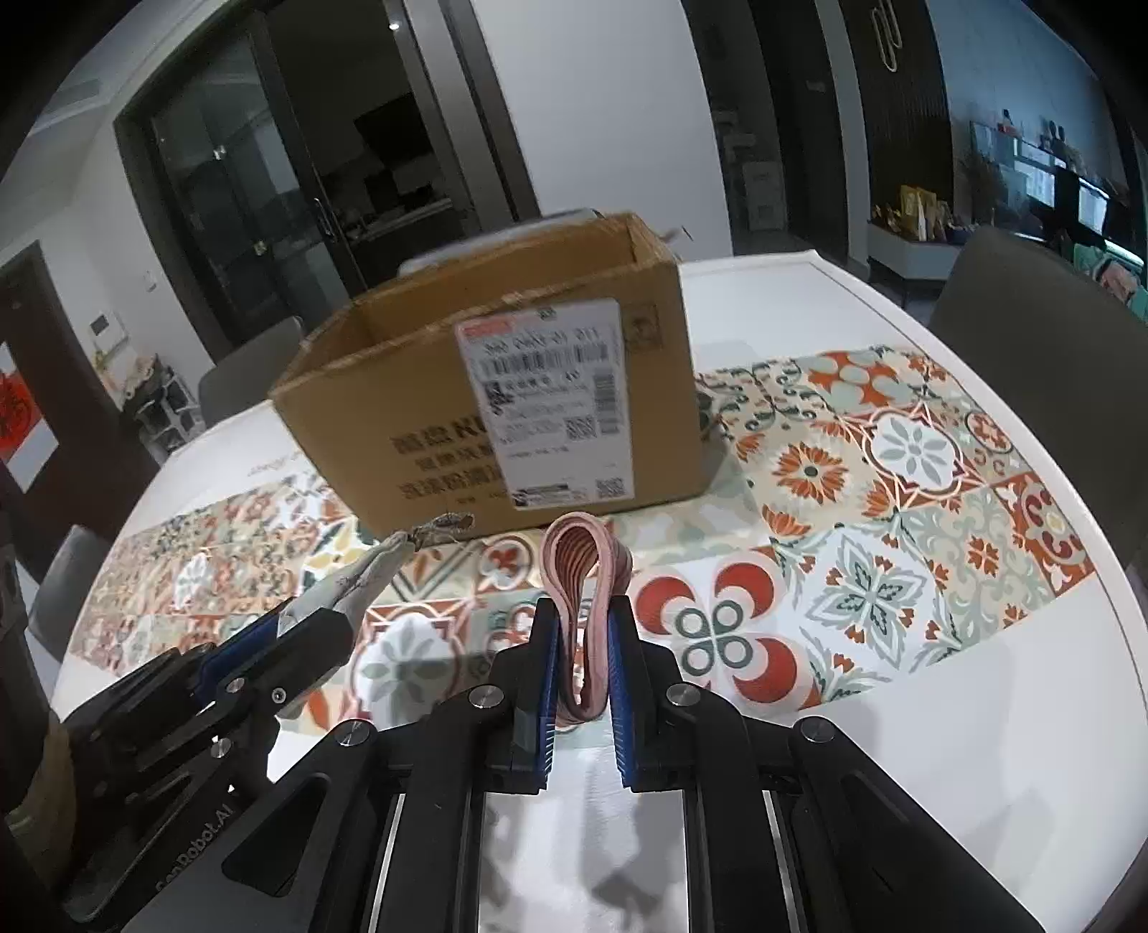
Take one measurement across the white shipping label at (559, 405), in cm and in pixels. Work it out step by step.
Real span ≈ 7.3 cm
Endpoints: (482, 416), (627, 397)
Span in the image = √((627 - 482)² + (416 - 397)²) = 146 px
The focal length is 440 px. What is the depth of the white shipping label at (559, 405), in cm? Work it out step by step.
Distance = focal length · real span / span in the image = 440 · 7.3 / 146 = 22.0 cm
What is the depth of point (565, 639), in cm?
10.6
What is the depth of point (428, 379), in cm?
20.0
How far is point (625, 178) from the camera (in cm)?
108.1
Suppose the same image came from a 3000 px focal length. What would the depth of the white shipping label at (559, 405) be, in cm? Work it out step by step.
Distance = focal length · real span / span in the image = 3000 · 7.3 / 146 = 150.0 cm
